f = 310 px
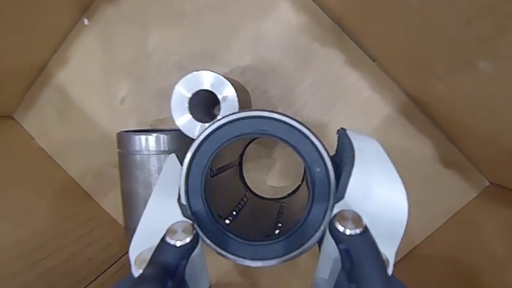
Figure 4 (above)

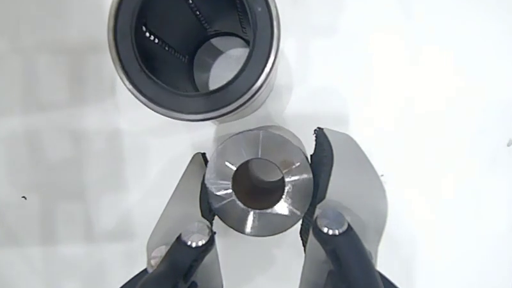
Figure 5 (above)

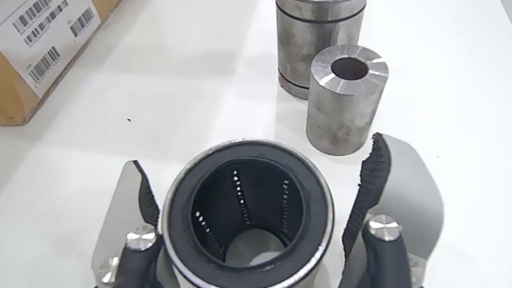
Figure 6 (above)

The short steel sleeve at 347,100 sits 14.4 centimetres from the camera.
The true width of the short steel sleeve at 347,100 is 3.5 centimetres.
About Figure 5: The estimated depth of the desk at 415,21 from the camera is 15.0 centimetres.
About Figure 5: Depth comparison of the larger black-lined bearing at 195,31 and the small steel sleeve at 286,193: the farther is the larger black-lined bearing.
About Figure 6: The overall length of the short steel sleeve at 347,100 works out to 6.1 centimetres.
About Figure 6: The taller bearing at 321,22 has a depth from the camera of 15.9 centimetres.
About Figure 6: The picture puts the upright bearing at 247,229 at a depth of 14.6 centimetres.
